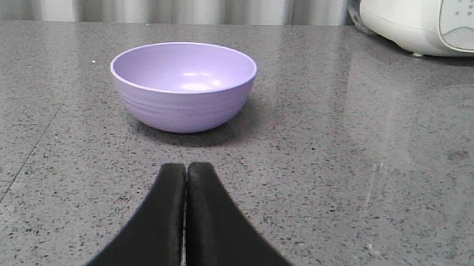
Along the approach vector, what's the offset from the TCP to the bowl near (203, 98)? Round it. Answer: about 0.22 m
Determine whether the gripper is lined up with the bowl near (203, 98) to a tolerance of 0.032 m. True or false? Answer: false
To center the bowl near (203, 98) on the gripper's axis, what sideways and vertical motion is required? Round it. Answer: 0.01 m right, then 0.06 m down
